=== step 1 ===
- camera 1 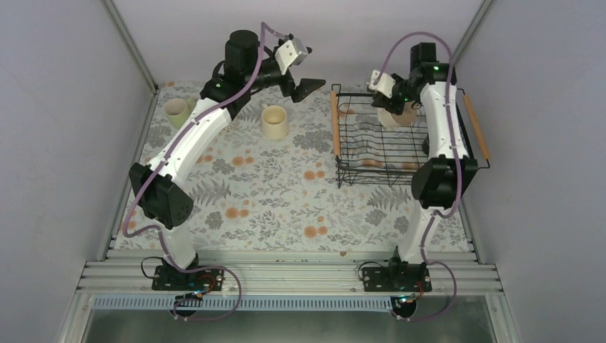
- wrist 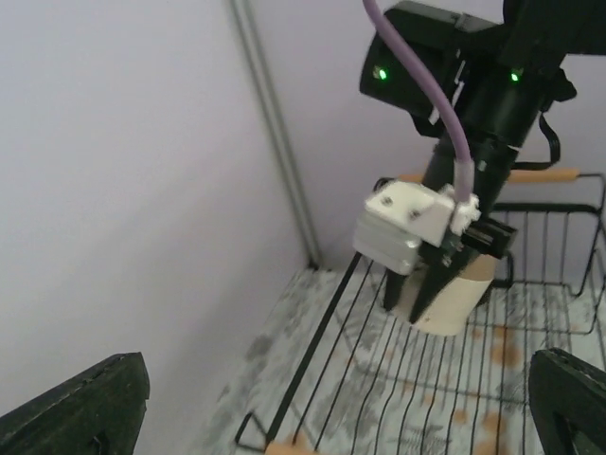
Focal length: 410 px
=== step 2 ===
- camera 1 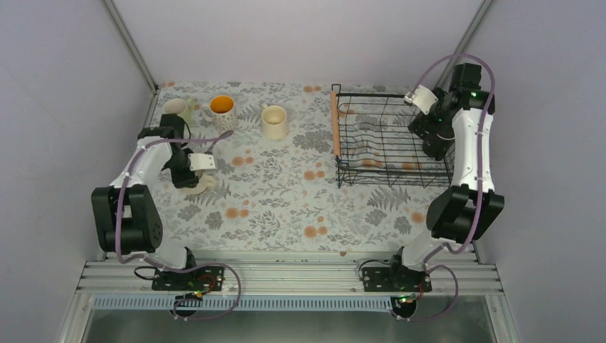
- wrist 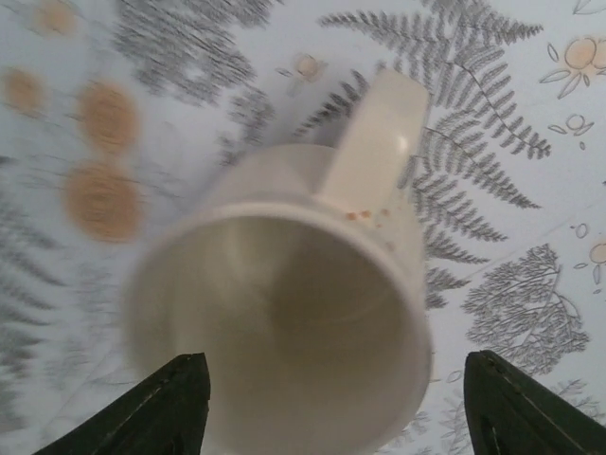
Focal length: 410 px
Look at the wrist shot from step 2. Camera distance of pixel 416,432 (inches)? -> about 8.5 inches
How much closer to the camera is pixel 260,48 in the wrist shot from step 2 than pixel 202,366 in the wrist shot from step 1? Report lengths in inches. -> 17.4 inches
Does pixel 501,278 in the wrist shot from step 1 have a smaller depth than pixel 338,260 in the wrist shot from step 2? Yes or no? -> no
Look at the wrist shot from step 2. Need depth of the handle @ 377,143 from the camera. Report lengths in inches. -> about 4.0 inches
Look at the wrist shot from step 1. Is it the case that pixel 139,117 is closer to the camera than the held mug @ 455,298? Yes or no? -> no
